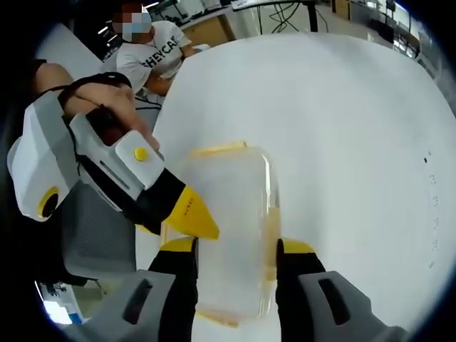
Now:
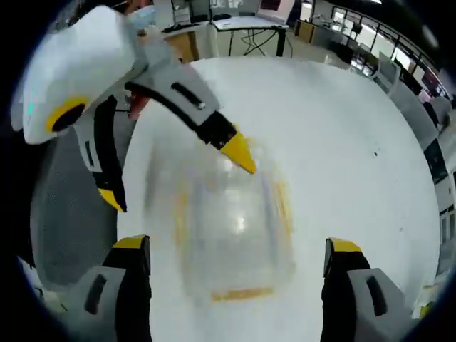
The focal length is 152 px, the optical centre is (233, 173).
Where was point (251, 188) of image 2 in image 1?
[261, 201]
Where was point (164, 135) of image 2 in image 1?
[182, 132]
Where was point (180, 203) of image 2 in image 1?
hidden
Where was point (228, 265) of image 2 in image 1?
[223, 277]
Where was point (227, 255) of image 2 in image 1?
[224, 268]
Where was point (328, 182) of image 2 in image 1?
[362, 201]
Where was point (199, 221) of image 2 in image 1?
hidden
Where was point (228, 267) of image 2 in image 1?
[223, 279]
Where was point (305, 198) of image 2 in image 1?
[326, 221]
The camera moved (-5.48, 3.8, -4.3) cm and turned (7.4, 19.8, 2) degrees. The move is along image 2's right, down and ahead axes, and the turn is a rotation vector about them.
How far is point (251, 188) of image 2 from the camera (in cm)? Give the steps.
Same point in image 1: (261, 201)
Lens distortion: small
With the camera's turn undone = (261, 201) rotated by (-7.4, -19.8, -2) degrees = (209, 222)
Shift in x = 209 - 251 = -42 px
Pixels from centre = 209 - 233 = -24 px
Depth = (focal length · move right - pixels from centre · move ahead) / shift = (152 · (-5.48) - (-24) · (-4.3)) / (-42) = (-832.96 - 103.2) / (-42) = -936.16 / (-42) = 22.3 cm
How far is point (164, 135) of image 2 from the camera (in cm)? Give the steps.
Same point in image 1: (182, 132)
Lens distortion: too large to triangulate
Depth by eye ≈ 28.4 cm
